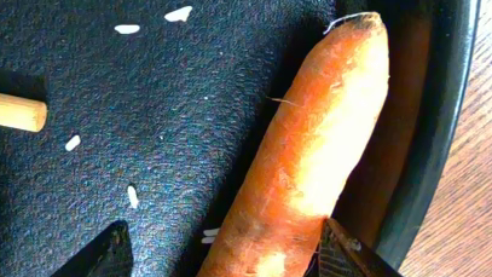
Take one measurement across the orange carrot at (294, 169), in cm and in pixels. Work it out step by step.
Real span ≈ 2.2 cm
Endpoints: (257, 151), (341, 192)
Apparent span = sqrt((341 - 257)^2 + (192 - 151)^2) = 93 px
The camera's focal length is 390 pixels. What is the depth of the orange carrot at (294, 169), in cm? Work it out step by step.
Distance = focal length * real span / apparent span = 390 * 2.2 / 93 = 9.2 cm
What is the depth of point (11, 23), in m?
0.097
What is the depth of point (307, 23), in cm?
9.7
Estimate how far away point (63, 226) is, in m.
0.122
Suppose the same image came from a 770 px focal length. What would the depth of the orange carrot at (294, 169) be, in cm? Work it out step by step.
Distance = focal length * real span / apparent span = 770 * 2.2 / 93 = 18.2 cm
